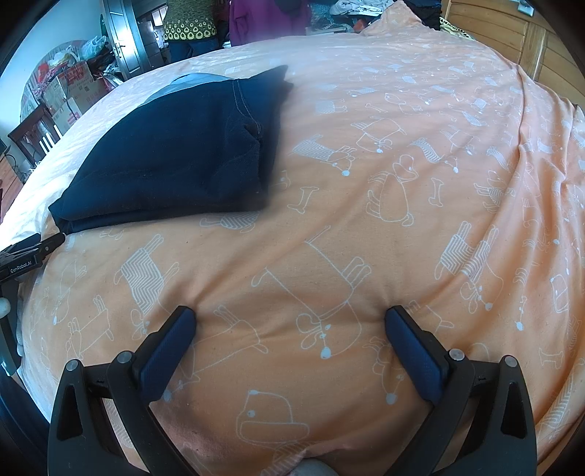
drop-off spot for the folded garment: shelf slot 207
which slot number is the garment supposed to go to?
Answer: slot 207
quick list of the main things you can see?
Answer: bed with patterned sheet, navy garment, black gripper jaws, wooden headboard, chair, background clothes
At what distance from the camera does the bedspread at [402, 182] appear in inches? A rough figure will do. Just the number.
Answer: 5
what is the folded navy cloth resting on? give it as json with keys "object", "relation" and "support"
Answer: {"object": "folded navy cloth", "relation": "on", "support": "peach patterned bed sheet"}
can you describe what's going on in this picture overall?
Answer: a folded dark navy garment is lying on a bed with a peach sheet covered in white doodle drawings. black gripper jaws reach in from the bottom, and part of another black device shows at the left edge. behind the bed there are more clothes, a chair and some boxed clutter.
